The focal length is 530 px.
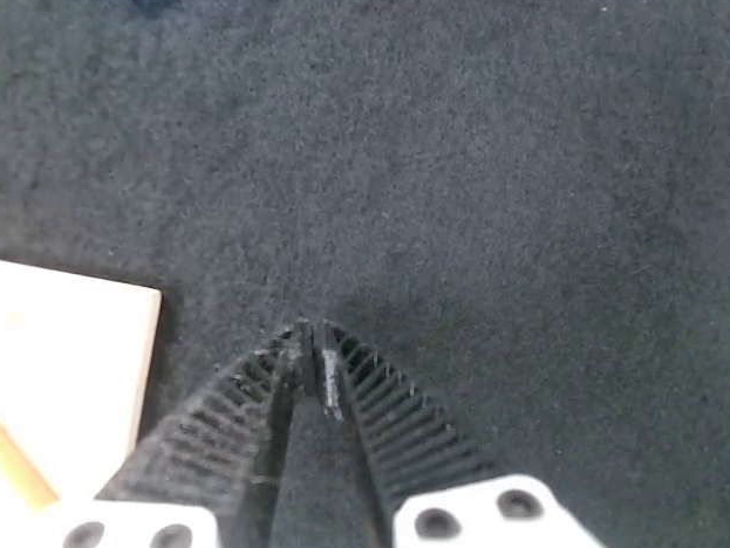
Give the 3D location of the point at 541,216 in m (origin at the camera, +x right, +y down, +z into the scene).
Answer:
(0.047, -0.015, 0.143)

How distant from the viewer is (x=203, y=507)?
0.256ft

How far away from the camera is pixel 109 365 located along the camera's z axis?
0.424 feet

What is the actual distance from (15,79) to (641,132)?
0.526 ft

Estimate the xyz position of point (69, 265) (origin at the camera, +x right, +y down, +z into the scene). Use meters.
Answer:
(-0.073, -0.002, 0.131)

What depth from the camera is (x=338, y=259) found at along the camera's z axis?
137mm

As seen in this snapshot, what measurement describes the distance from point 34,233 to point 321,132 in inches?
2.94

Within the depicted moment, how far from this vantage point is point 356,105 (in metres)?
0.136

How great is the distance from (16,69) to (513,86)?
0.407 feet

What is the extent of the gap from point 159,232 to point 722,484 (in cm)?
16.9

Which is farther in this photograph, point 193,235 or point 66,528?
point 193,235

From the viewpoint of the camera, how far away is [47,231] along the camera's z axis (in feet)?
0.425

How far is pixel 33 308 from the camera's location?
0.126 m

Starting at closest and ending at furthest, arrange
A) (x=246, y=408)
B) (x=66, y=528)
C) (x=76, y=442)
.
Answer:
(x=66, y=528)
(x=246, y=408)
(x=76, y=442)

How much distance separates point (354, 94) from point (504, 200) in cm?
4.8

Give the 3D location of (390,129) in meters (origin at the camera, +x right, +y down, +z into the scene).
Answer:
(0.007, -0.037, 0.137)

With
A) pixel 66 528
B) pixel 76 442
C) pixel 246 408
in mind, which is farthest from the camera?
pixel 76 442

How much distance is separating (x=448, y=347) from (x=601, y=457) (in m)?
0.053

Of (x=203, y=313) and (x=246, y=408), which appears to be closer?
(x=246, y=408)

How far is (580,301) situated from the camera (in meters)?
0.145

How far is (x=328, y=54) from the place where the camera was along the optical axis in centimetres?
13.5

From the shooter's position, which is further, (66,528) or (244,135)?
(244,135)

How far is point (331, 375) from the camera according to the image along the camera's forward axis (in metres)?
0.115
